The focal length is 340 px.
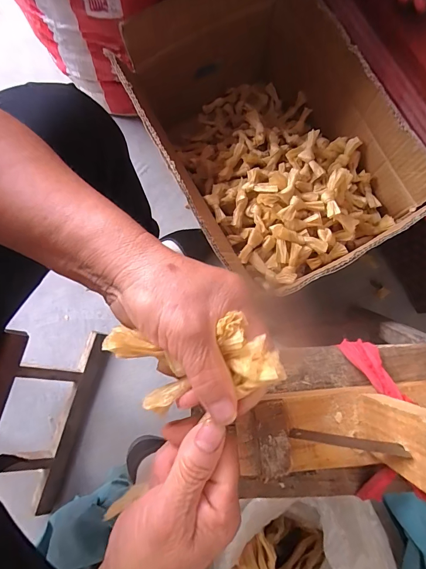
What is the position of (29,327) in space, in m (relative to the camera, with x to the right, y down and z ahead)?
(-0.372, 0.084, 0.713)

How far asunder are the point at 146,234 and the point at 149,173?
1.828 ft

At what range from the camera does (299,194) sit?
1.627 feet

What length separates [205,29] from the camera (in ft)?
1.74

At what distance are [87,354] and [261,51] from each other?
2.193 feet

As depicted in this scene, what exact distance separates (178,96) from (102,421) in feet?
2.12

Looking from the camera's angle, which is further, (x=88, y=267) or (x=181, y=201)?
(x=181, y=201)

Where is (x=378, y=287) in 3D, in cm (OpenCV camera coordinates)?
(33.5, 0.5, 67.0)

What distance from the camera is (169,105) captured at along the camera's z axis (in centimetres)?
66.7

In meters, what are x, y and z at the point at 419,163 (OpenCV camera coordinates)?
(0.285, -0.167, 0.441)

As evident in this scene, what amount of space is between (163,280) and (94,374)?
1.753 feet

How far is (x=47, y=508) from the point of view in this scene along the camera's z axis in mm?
637

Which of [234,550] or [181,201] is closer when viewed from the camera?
[234,550]

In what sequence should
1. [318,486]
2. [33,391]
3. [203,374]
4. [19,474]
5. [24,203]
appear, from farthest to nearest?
[33,391] > [19,474] > [318,486] > [24,203] > [203,374]

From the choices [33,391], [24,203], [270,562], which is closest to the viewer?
[24,203]

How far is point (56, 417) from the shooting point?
0.68 metres

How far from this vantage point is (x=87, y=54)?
1.930 feet

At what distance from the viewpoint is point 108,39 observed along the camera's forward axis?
1.770ft

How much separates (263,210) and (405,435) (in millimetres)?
347

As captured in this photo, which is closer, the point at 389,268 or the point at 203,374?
the point at 203,374

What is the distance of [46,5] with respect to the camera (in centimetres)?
49.6

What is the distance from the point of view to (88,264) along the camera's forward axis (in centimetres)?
22.2

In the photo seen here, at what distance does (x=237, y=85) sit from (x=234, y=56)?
0.07 meters
